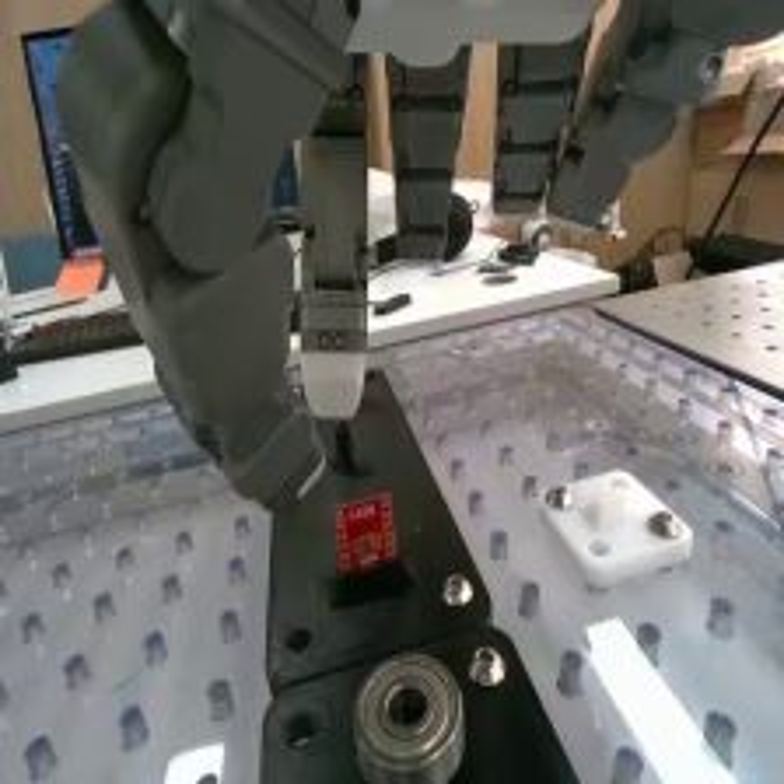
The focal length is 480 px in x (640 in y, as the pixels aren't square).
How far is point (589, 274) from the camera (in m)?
0.74
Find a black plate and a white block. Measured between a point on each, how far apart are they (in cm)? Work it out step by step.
Black plate: at (428, 610), depth: about 14.6 cm
White block: at (617, 526), depth: about 16.7 cm
Offset across the image: about 6.9 cm
Depth offset = 16.7 - 14.6 = 2.1 cm
Straight-line distance = sqrt(offset across the image^2 + depth offset^2) = sqrt(6.9^2 + 2.1^2) = 7.2 cm
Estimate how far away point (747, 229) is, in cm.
249.2
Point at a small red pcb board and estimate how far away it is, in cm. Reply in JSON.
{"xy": [365, 533], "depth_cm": 15.6}
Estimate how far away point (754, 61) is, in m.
2.52
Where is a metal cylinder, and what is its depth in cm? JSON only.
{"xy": [407, 715], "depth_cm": 10.8}
